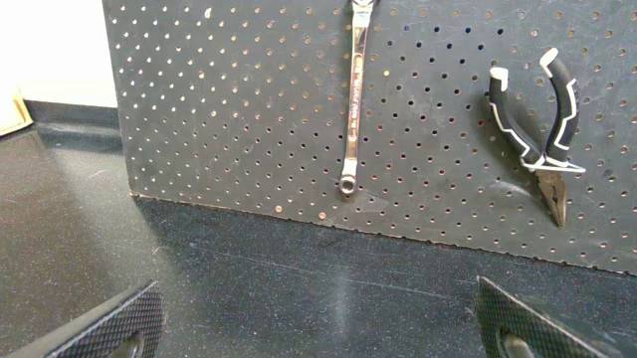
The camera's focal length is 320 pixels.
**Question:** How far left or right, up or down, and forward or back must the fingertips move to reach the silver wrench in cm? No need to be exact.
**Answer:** 3 right, 6 up and 24 forward

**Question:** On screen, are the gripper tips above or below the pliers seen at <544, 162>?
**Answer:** below

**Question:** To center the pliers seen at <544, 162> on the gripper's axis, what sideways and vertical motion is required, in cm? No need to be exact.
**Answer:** 19 right and 4 down

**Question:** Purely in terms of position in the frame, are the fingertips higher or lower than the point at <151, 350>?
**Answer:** higher

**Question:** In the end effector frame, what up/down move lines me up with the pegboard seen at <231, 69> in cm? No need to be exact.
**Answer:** 3 up

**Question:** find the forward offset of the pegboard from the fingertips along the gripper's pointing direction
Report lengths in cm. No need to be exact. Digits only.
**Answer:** 28

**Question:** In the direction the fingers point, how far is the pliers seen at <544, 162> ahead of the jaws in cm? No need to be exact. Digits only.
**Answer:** 20

